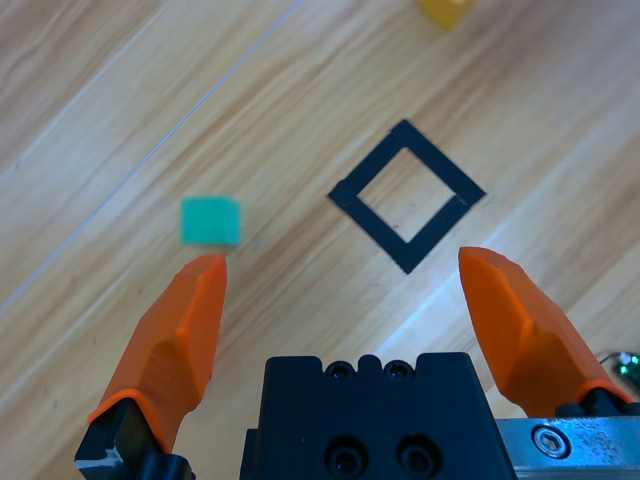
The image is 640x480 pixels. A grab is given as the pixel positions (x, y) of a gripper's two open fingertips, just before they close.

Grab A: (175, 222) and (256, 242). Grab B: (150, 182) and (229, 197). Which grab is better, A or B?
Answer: A

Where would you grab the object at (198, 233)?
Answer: [[213, 268], [219, 181]]

